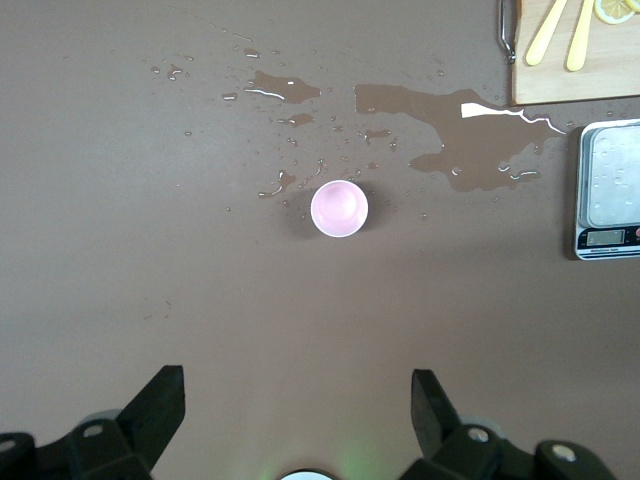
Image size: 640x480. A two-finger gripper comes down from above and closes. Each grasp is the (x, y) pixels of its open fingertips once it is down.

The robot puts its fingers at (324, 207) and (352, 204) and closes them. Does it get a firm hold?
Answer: No

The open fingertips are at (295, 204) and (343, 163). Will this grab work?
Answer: No

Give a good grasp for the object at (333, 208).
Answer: [[309, 210], [368, 201]]

